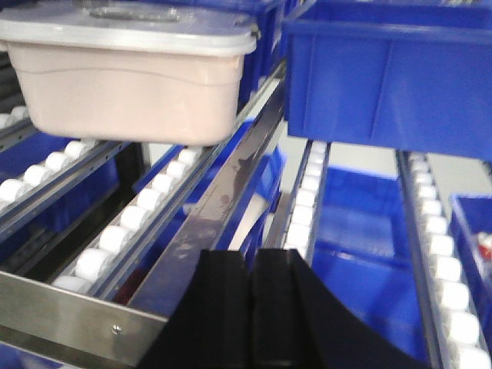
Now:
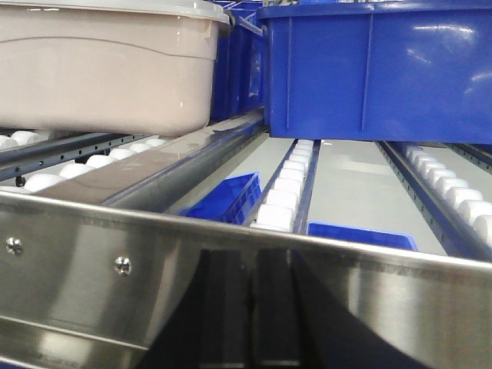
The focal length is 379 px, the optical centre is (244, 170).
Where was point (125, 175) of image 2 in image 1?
[182, 266]
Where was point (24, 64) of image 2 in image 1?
[71, 90]
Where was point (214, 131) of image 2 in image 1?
[240, 162]
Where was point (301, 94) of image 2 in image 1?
[319, 101]
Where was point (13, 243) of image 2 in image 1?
[116, 328]
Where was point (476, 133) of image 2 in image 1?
[475, 147]
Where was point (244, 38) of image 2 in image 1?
[267, 17]
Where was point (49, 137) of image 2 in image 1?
[95, 144]
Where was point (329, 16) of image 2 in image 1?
[351, 35]
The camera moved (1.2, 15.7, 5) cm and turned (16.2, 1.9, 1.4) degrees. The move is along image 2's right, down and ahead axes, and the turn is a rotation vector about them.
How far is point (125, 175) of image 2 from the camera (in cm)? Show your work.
Match in image 1: (182, 266)
Lens distortion: small
Corrected for the turn = (182, 266) rotated by (-16.2, -1.9, -1.4) degrees = (164, 396)
Parallax in y = 396 − 175 = 221 px
Pixels from centre = 396 − 170 = 226 px
Depth = (focal length × move down − pixels from centre × move ahead) / parallax = (379 × 15.7 − 226 × 5) / 221 = (5950.3 − 1130) / 221 = 4820.3 / 221 = 21.8 cm
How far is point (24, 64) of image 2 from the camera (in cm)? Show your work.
Match in image 1: (71, 90)
Lens distortion: small
Corrected for the turn = (71, 90) rotated by (-16.2, -1.9, -1.4) degrees = (58, 202)
Parallax in y = 202 − 64 = 138 px
Pixels from centre = 202 − 170 = 32 px
Depth = (focal length × move down − pixels from centre × move ahead) / parallax = (379 × 15.7 − 32 × 5) / 138 = (5950.3 − 160) / 138 = 5790.3 / 138 = 42.0 cm
